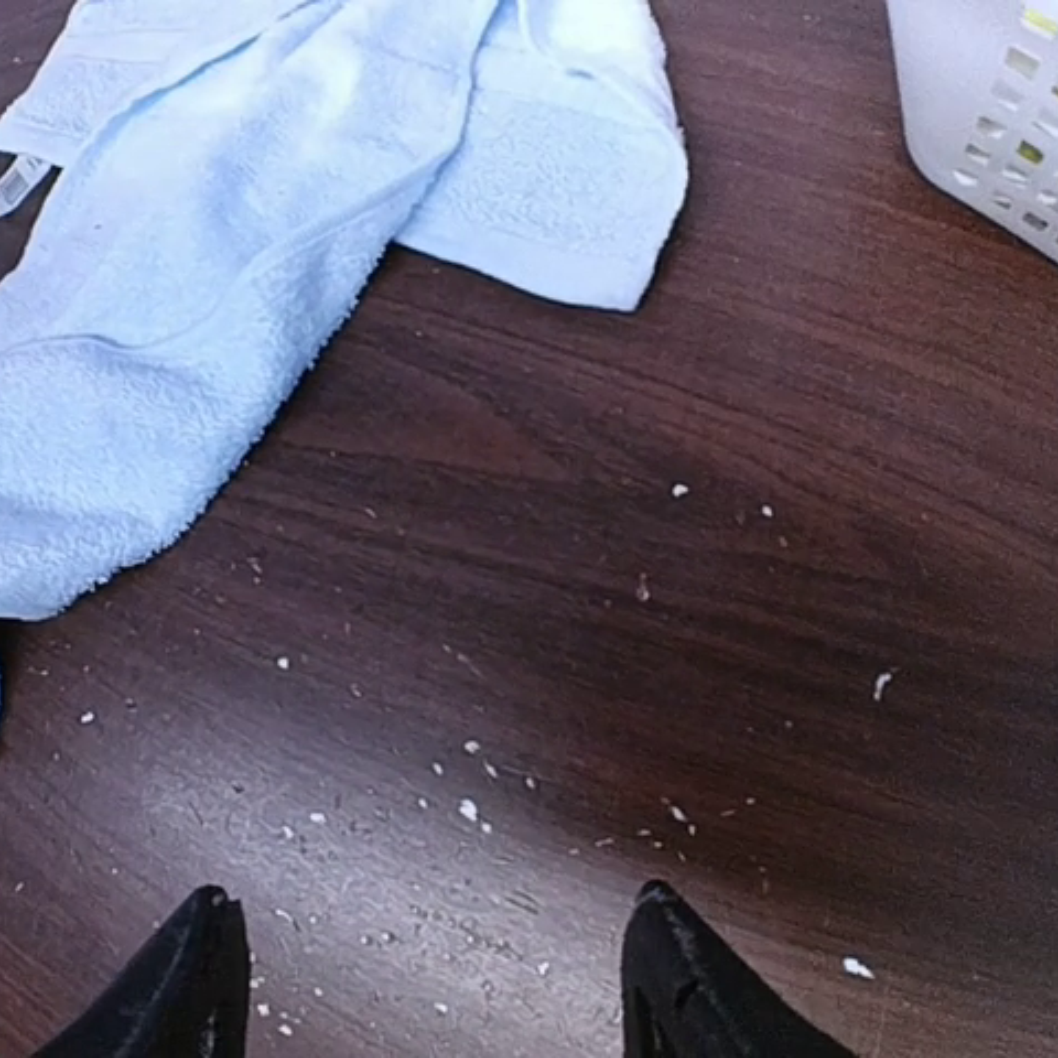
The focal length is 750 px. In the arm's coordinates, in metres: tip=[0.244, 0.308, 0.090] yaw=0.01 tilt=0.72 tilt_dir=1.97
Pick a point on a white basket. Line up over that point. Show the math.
White basket: at (1003, 78)
Going straight down, the gripper lands at: (536, 830)
Offset right in the image ~ 0.116 m
Offset up in the image ~ 0.136 m
Image right, in the arm's axes = (cos(yaw), sin(yaw)) = (cos(0.01), sin(0.01)) = (1.000, 0.010)
Image up, in the arm's axes = (-sin(yaw), cos(yaw)) = (-0.010, 1.000)
Move = offset right * image right + offset up * image up = 0.116 * (1.000, 0.010) + 0.136 * (-0.010, 1.000) = (0.115, 0.137) m
Goal = tip + move = (0.244, 0.308) + (0.115, 0.137) = (0.359, 0.445) m
Distance to move = sqrt(0.115**2 + 0.137**2) = 0.179 m
Lined up already (within 0.02 m)? 0.179 >= 0.02, so no
